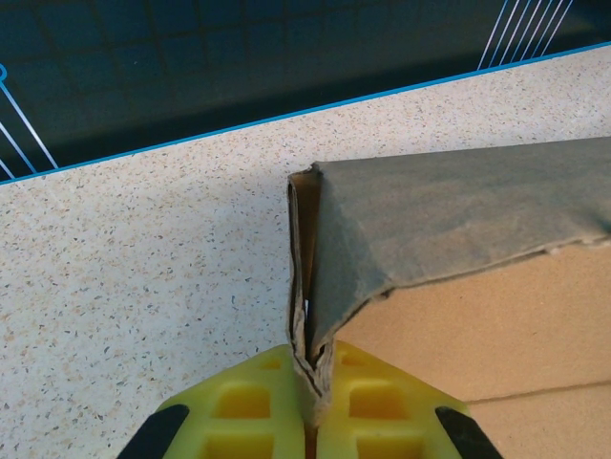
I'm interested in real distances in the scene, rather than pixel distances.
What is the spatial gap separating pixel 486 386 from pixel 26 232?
1.108ft

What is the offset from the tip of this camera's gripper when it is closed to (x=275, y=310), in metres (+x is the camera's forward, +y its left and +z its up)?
(0.167, 0.022, -0.023)

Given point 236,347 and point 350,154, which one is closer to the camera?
point 236,347

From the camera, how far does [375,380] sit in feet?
0.234

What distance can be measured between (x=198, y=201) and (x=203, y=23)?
148 mm

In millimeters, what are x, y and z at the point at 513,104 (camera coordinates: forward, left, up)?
(419, -236, 141)

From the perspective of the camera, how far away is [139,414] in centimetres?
21.8

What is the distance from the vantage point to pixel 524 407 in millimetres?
204

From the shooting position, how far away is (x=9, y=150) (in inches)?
12.60

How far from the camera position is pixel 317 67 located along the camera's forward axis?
383 mm

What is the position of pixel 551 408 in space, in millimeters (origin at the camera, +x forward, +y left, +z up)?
(205, -137, -100)

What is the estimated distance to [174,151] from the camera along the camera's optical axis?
1.152 ft

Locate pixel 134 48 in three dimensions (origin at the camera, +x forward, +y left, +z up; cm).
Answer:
(30.0, 14.0, 14.7)

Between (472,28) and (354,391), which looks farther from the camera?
(472,28)

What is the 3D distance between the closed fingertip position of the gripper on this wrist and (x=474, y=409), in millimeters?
154

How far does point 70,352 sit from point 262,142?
233 millimetres

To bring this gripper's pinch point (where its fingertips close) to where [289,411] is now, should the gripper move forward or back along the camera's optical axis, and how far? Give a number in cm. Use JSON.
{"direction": "back", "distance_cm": 3.1}

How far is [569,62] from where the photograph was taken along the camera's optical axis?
18.87 inches

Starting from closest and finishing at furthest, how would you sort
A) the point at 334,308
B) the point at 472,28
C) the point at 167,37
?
the point at 334,308
the point at 167,37
the point at 472,28

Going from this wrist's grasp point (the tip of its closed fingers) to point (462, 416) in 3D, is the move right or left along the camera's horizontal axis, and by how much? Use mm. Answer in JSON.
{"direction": "right", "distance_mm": 24}

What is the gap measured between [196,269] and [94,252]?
8.1 centimetres

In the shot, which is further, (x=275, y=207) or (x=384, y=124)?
(x=384, y=124)

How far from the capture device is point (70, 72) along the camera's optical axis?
294 millimetres

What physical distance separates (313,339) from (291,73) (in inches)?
13.99

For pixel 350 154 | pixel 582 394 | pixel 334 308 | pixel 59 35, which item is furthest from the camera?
pixel 350 154

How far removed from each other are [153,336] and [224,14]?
261 millimetres

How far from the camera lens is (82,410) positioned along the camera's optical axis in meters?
0.218
